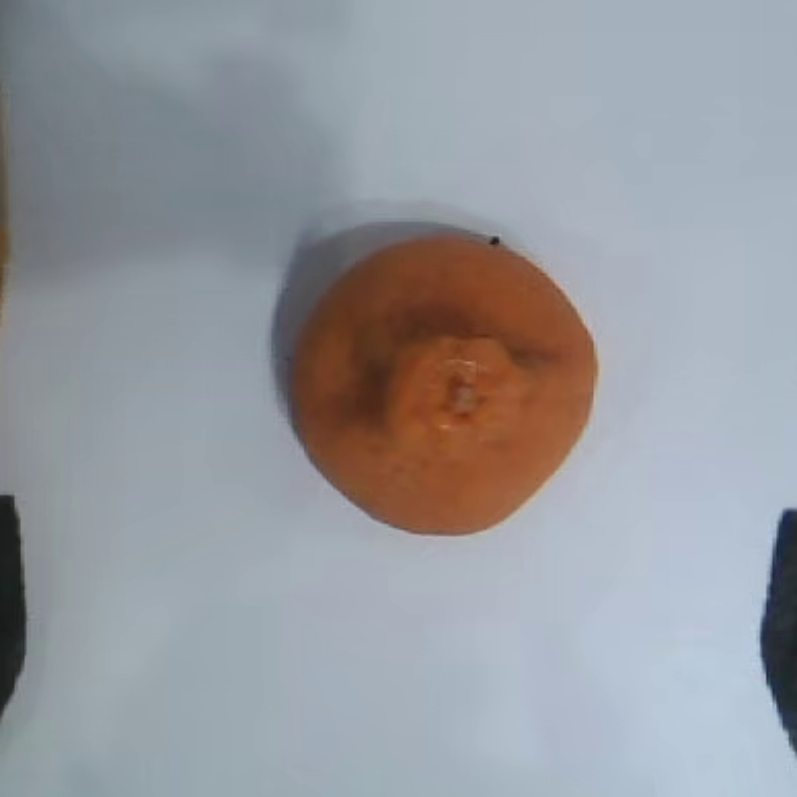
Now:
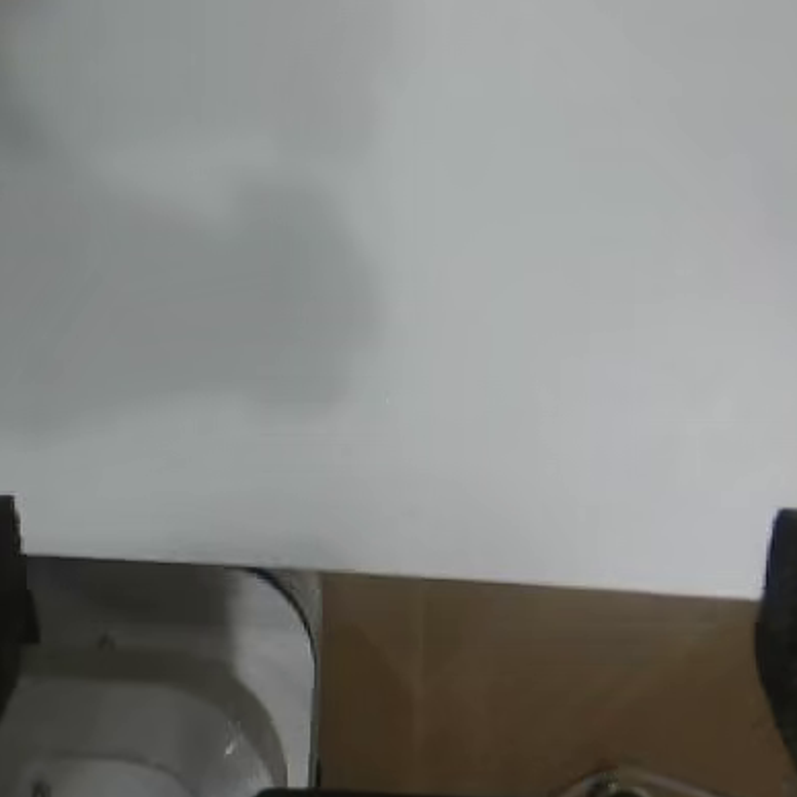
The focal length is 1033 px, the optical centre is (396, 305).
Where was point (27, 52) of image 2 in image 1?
out of view
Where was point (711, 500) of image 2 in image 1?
out of view
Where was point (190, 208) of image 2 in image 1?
out of view
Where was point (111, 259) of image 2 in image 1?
out of view
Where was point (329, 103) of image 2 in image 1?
out of view
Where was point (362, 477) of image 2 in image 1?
out of view
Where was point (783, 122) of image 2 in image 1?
out of view
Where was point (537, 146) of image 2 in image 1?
out of view
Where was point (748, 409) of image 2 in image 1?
out of view
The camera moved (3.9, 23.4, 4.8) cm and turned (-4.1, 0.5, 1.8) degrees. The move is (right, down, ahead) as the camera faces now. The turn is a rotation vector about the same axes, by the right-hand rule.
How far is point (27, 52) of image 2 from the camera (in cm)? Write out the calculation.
In image 1: out of view, so can't triangulate
Depth by eye ≈ 27.4 cm
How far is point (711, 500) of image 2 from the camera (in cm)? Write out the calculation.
In image 1: out of view, so can't triangulate
Depth by eye ≈ 29.8 cm
